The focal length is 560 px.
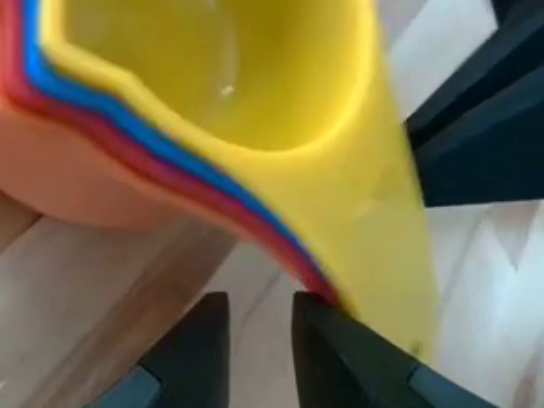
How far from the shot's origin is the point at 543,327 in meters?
0.306

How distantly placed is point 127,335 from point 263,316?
0.152ft

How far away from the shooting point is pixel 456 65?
0.926 ft

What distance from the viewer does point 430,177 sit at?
0.417 feet

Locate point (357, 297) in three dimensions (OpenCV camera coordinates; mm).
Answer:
(15, 17, 101)

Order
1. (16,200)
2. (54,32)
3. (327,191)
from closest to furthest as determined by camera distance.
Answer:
1. (54,32)
2. (327,191)
3. (16,200)

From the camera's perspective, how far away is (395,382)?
71mm

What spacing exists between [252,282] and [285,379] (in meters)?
0.032

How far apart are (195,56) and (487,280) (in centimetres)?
20.2

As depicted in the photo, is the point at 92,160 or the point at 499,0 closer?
the point at 92,160

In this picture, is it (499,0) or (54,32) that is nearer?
(54,32)

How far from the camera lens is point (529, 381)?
0.284m

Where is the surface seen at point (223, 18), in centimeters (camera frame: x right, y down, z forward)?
(-1.1, -4.0, 12.1)

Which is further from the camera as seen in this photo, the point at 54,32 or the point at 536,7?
the point at 536,7

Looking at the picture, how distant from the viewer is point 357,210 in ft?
0.331

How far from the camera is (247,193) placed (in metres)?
0.084

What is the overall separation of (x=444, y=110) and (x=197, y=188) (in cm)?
7.4

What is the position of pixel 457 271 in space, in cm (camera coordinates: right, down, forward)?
(8.0, 3.0, 25.3)

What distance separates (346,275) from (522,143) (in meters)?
0.052

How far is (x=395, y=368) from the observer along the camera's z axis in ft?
0.245

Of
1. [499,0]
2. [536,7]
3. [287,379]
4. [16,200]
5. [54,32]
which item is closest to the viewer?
[54,32]

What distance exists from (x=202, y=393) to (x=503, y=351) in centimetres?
24.0

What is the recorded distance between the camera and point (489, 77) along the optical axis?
0.135 metres
